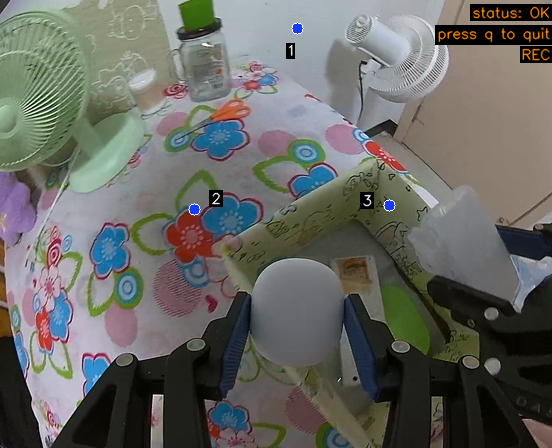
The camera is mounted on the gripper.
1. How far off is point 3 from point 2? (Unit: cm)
It comes to 21.8 cm.
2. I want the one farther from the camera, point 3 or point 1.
point 1
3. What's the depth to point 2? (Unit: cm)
Roughly 29.0 cm from the viewpoint.
